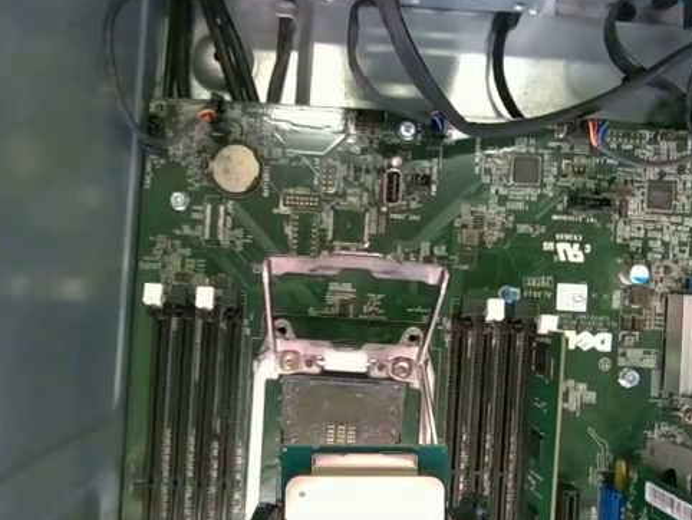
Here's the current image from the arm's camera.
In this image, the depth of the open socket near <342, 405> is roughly 23.3 centimeters.
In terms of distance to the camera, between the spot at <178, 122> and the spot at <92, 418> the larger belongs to the spot at <178, 122>.
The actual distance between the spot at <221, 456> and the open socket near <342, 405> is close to 5.5 centimeters.
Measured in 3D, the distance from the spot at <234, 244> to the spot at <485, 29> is 15.0 centimeters.
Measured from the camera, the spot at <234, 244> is 24.2 centimeters away.
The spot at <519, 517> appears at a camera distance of 23.2 centimeters.
